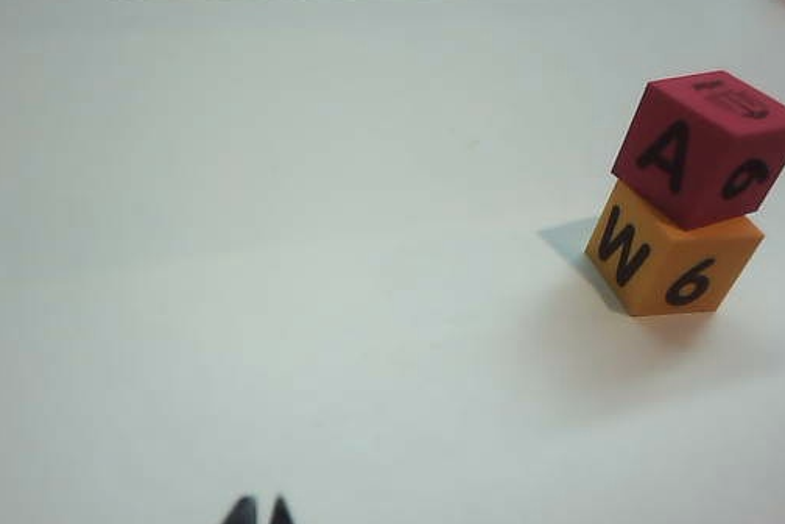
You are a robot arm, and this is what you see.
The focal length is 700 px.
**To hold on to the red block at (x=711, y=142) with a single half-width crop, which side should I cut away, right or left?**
left

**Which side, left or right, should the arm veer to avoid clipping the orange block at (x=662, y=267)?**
left

